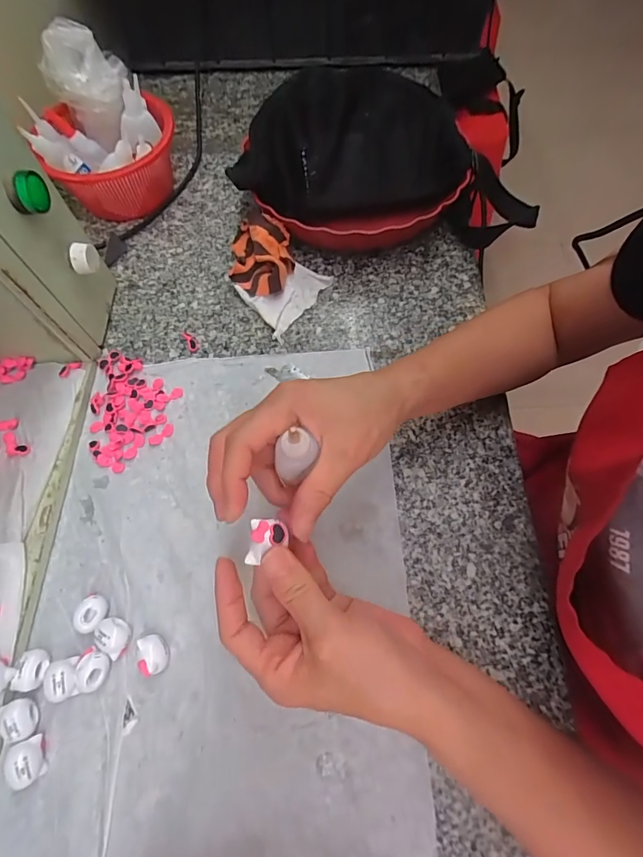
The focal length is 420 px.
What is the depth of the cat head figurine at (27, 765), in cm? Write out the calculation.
Opposite edges: (41, 733), (13, 791)
Actual size ≈ 4.3 cm
Size in the image = √((41 − 13)² + (791 − 733)²) = 64 px
Depth = focal length × actual size ÷ size in the image = 420 × 4.3 ÷ 64 = 28.2 cm
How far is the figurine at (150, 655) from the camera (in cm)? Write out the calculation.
Opposite edges: (152, 633), (152, 676)
Actual size ≈ 3.1 cm
Size in the image = 676 − 633 = 43 px
Depth = focal length × actual size ÷ size in the image = 420 × 3.1 ÷ 43 = 30.3 cm
